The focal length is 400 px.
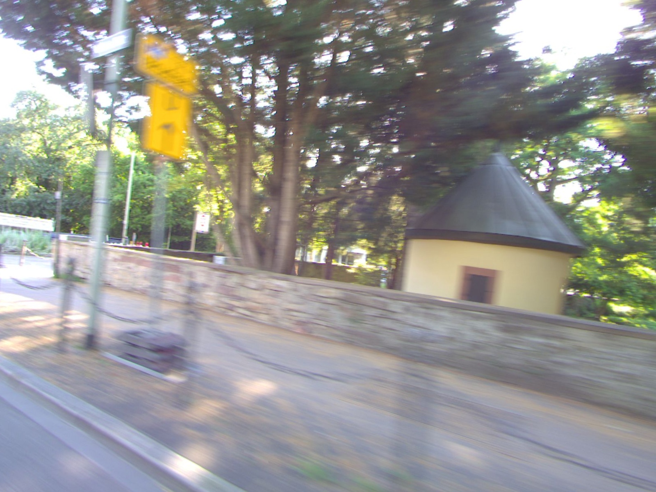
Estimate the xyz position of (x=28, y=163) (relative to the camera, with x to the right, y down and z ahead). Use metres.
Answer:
(-22.61, -5.98, 29.44)

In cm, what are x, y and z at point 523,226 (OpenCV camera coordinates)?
(428, -40, 918)

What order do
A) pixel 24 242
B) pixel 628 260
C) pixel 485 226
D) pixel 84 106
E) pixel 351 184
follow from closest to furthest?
pixel 84 106 < pixel 351 184 < pixel 485 226 < pixel 628 260 < pixel 24 242

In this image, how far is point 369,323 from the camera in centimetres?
614

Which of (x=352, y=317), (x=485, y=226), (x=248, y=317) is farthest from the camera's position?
(x=485, y=226)

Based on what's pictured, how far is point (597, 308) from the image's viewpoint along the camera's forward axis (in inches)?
1691

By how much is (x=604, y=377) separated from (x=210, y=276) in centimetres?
639

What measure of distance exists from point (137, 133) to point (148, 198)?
2383 centimetres

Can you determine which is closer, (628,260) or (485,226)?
(485,226)

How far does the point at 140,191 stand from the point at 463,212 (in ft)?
88.9

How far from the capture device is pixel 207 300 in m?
7.97

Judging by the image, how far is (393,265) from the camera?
25198 mm

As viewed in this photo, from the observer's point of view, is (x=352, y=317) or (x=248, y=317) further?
(x=248, y=317)

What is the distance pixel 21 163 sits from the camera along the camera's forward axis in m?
29.3

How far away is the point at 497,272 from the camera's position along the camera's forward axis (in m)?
9.32

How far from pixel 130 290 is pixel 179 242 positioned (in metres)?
27.3

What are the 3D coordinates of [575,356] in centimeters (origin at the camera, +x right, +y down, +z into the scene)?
(286, 123, 482)

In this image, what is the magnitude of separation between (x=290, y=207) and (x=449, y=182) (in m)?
5.03

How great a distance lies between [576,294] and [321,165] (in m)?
37.5

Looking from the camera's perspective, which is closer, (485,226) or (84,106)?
(84,106)

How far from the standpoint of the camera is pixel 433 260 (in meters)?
10.2

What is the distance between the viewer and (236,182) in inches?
349

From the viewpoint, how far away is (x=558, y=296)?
9599 mm
